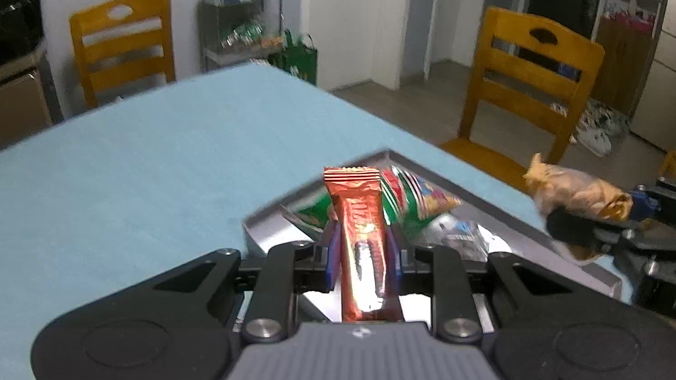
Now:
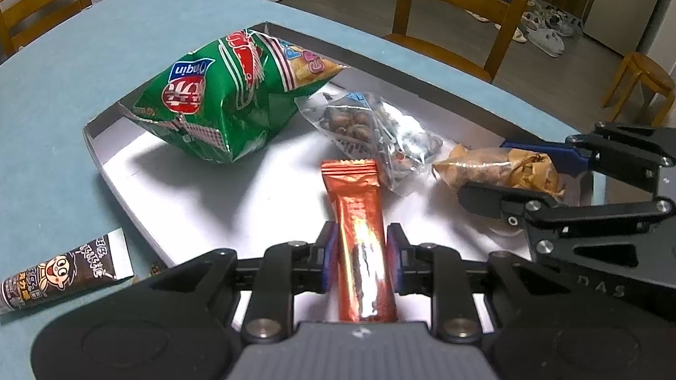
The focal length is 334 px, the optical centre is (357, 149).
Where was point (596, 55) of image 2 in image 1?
[640, 152]
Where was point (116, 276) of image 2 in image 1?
hidden
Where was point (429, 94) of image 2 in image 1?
[515, 221]
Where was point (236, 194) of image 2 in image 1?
hidden
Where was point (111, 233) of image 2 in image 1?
hidden
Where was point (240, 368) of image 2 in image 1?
on the gripper
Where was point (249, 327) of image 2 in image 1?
on the gripper
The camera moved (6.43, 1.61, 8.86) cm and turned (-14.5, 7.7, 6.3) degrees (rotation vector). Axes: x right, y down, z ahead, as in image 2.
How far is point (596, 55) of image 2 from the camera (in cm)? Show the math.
Same point in image 1: (640, 152)
Lens distortion: too large to triangulate
Estimated depth ≈ 226.8 cm
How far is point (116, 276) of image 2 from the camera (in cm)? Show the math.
Same point in image 1: hidden, so can't triangulate
Estimated depth ≈ 14.4 cm
